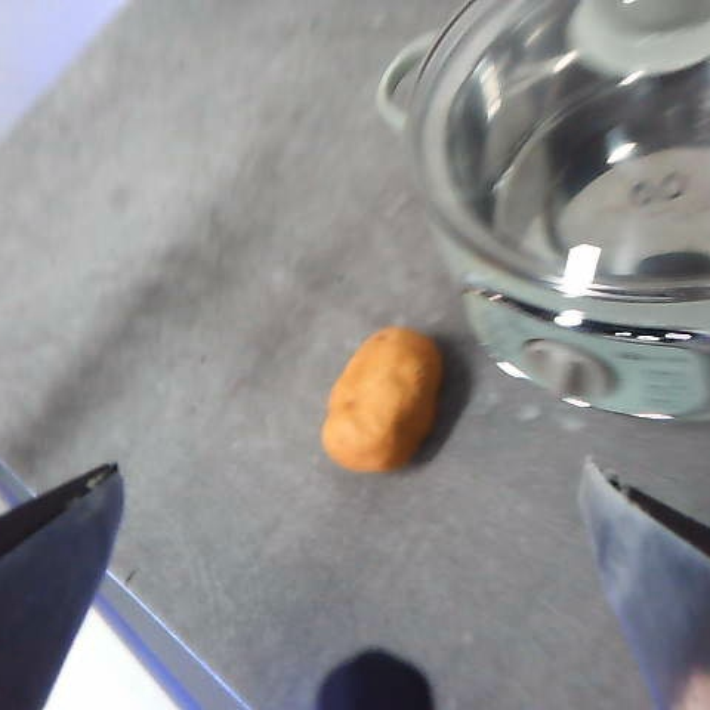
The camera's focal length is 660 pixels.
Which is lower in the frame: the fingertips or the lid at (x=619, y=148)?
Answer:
The fingertips.
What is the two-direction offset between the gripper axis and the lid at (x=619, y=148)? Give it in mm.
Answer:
154 mm right and 41 mm up.
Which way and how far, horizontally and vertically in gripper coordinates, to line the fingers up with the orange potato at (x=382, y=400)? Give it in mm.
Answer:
9 mm right and 85 mm down.
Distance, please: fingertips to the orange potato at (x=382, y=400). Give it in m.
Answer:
0.234 m.
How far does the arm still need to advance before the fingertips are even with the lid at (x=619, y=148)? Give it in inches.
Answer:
12.2 in.
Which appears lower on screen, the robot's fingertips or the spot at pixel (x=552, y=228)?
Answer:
The robot's fingertips.
